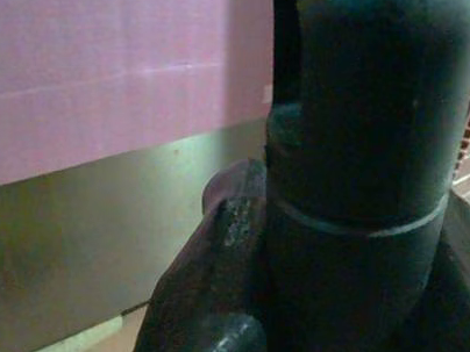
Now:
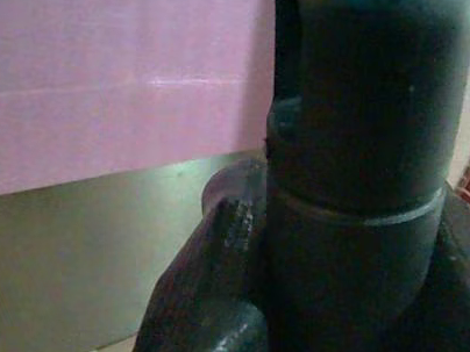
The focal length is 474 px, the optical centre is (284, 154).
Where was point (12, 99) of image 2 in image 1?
[23, 97]
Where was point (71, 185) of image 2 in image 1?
[81, 168]
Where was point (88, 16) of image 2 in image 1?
[79, 20]
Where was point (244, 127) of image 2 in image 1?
[230, 105]
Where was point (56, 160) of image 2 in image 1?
[66, 147]
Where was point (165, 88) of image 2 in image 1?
[154, 76]
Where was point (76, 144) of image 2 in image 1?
[81, 132]
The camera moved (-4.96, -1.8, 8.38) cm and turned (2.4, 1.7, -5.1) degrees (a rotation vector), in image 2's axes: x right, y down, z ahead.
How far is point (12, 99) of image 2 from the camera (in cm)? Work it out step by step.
In image 1: (23, 97)
Lens distortion: small
Without the rotation = (23, 97) rotated by (-2.4, -1.7, 5.1) degrees = (11, 92)
Disparity in y = 92 − 99 = -7 px, too small to triangulate
Depth ≈ 49.7 cm
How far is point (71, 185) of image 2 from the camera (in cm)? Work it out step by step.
In image 1: (81, 168)
Lens distortion: small
Without the rotation = (81, 168) rotated by (-2.4, -1.7, 5.1) degrees = (63, 169)
Disparity in y = 169 − 185 = -16 px
Pixels from centre = 169 − 154 = 15 px
Depth = (focal length × move down − pixels from centre × move ahead) / disparity = (474 × (-1.8) − 15 × 8.38) / (-16) = (-853.2 − 125.7) / (-16) = -978.9 / (-16) = 61.2 cm
